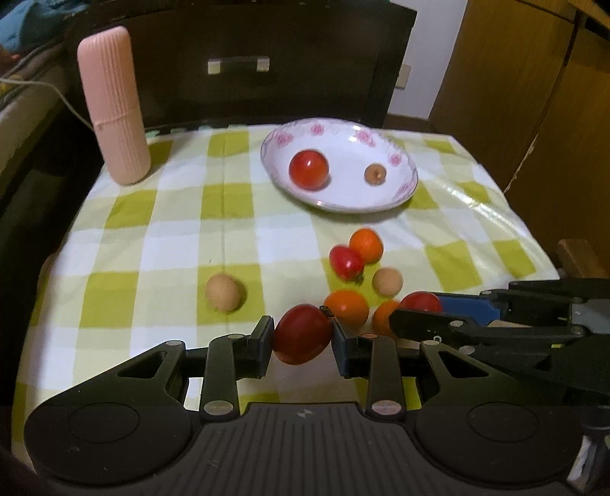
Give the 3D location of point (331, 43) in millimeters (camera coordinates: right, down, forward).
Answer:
(43, -335, 350)

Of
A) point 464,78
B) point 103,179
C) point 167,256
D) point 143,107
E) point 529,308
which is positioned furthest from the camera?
point 464,78

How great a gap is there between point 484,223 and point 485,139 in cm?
59.3

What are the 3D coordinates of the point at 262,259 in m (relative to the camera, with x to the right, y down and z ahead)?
(-0.038, 0.001, 0.256)

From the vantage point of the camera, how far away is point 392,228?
298mm

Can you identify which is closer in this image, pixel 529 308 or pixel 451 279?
pixel 529 308

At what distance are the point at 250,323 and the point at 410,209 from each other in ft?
0.738

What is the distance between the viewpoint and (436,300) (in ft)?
0.546

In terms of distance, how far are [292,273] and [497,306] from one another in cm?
16.8

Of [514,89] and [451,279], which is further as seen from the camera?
[514,89]

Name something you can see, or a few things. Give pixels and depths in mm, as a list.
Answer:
- checked cloth (172, 214): 274 mm
- flowered plate (410, 183): 302 mm
- pink ribbed case (113, 103): 210 mm
- tomato (302, 334): 138 mm

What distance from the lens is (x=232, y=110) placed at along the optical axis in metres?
0.413

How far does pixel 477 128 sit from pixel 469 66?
226 mm

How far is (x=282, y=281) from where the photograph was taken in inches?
9.66

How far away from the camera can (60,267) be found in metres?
0.213

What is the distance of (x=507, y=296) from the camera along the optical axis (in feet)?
0.465

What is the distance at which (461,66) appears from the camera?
0.693 m

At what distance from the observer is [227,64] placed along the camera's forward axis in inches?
13.06
